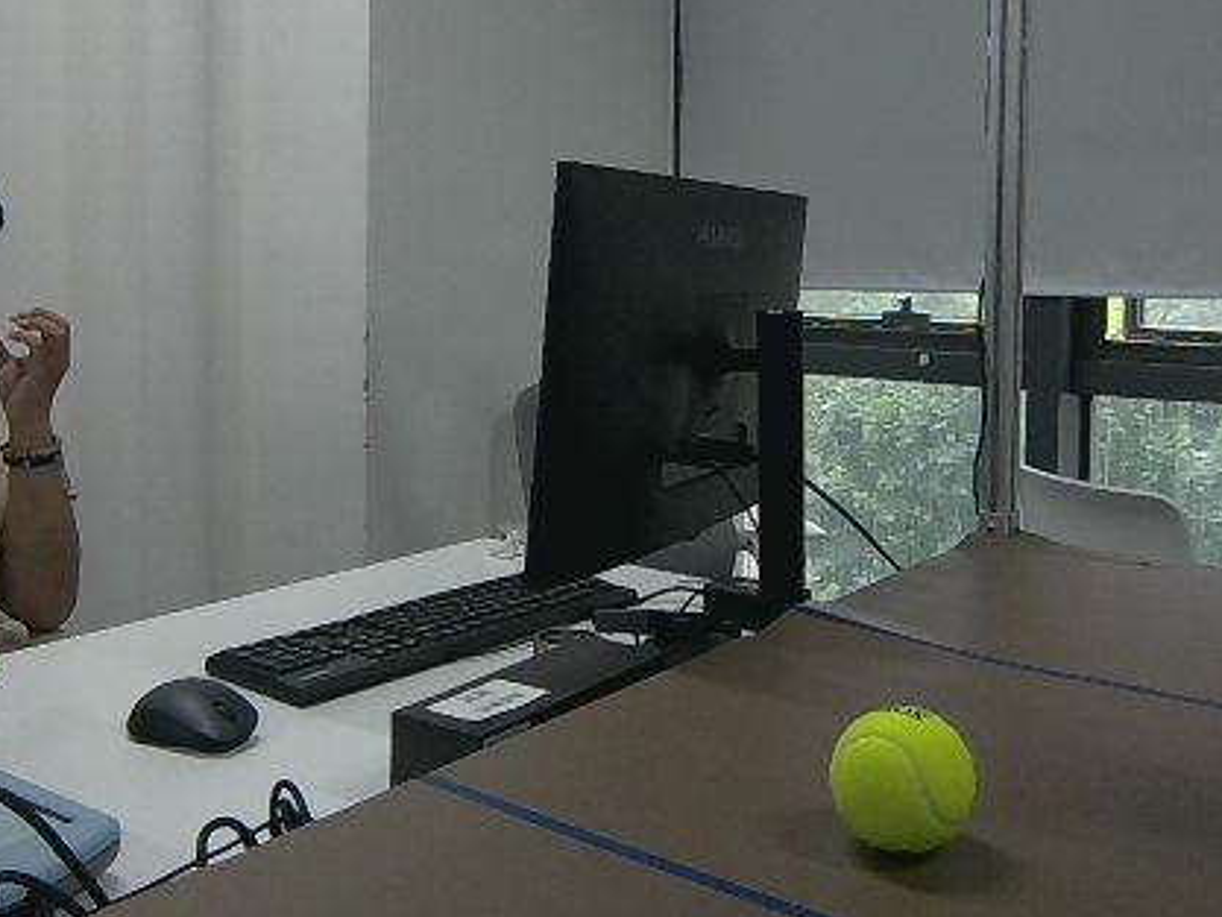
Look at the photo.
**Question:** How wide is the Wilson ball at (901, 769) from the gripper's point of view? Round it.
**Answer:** ~7 cm

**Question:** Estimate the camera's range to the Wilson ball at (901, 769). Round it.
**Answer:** ~63 cm

